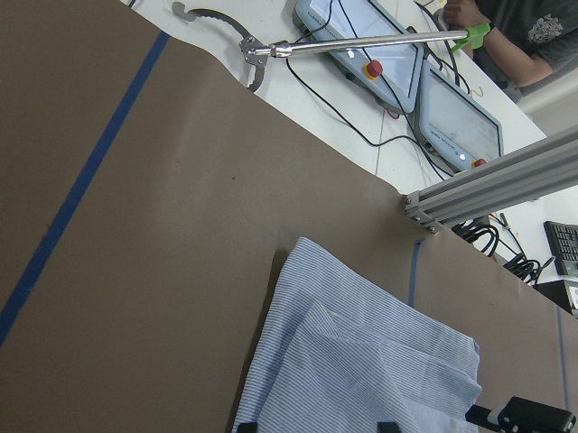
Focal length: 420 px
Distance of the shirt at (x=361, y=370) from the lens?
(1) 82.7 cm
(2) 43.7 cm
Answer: 2
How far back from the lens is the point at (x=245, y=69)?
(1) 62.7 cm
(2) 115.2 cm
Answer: 1
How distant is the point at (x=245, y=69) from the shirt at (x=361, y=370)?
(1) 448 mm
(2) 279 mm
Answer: 1
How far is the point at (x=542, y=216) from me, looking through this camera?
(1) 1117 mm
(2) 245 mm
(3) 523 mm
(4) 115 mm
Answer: 1
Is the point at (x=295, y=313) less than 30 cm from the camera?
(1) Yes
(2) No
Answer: 2
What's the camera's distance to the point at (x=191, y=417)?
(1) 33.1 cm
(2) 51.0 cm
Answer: 1
